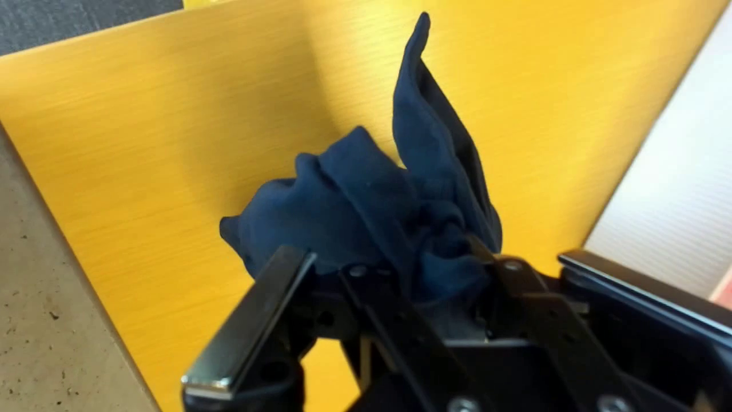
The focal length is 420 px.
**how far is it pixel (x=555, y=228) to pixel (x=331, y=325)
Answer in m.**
0.449

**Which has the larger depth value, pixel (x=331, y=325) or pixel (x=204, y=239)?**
pixel (x=204, y=239)

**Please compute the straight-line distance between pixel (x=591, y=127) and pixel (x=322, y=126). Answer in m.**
0.299

